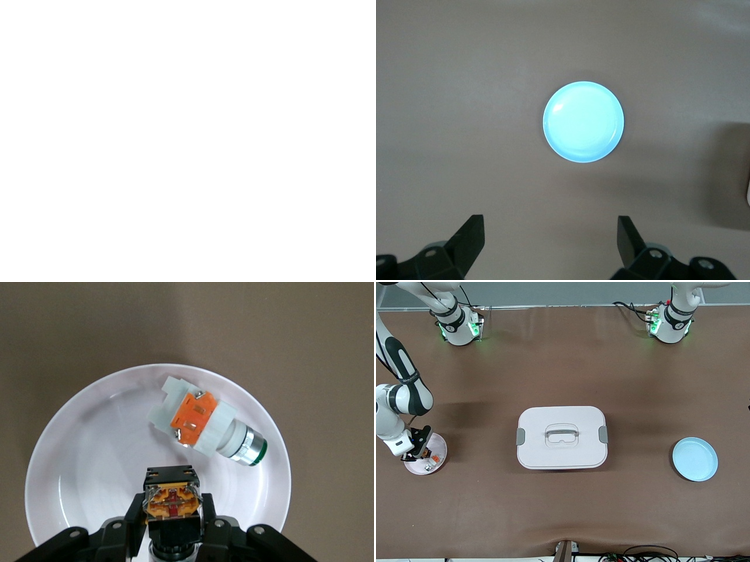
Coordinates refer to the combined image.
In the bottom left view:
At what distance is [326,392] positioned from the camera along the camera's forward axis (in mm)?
184

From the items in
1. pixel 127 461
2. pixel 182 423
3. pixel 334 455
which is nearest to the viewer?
pixel 182 423

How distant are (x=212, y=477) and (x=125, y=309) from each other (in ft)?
0.447

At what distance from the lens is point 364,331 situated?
0.597 feet

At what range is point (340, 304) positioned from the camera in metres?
0.176

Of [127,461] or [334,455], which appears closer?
[127,461]

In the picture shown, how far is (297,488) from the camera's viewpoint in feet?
0.630

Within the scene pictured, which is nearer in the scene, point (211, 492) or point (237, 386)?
point (237, 386)

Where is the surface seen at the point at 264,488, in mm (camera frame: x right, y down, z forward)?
(60, 52, 179)

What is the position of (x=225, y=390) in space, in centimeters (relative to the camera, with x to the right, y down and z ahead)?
(2.5, -2.2, 15.4)

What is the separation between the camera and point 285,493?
17.2 cm

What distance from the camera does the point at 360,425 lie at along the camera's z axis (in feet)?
0.634

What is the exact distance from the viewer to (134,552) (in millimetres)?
123

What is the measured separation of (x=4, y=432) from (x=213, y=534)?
0.499 ft

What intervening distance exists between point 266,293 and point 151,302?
0.085 metres

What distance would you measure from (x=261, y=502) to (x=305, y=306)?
0.157 metres

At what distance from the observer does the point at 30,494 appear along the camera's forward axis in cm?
14.6
